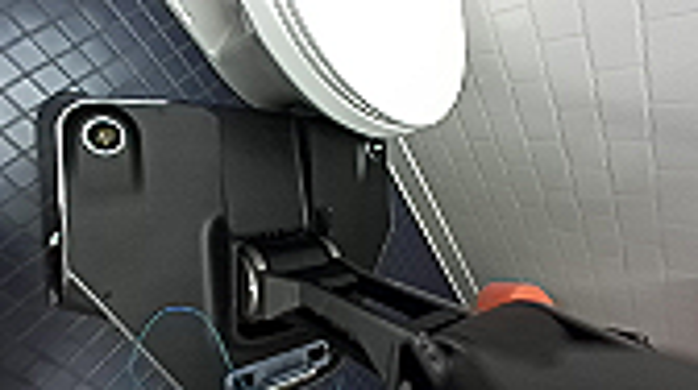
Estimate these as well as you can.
What depth would a depth sensor at the camera report for pixel (x=139, y=367)? Tell me briefly.
Pixel (x=139, y=367) lies at roughly 86.7 centimeters from the camera.
Pixel (x=513, y=109) or pixel (x=396, y=271), farther from camera? Tell me briefly.
Between pixel (x=513, y=109) and pixel (x=396, y=271), the more distant from the lens is pixel (x=396, y=271).
Less than 100 centimeters from the camera: is that where pixel (x=238, y=284) is?
Yes
Is pixel (x=446, y=180) in excess of 96 centimeters from the lens?
Yes
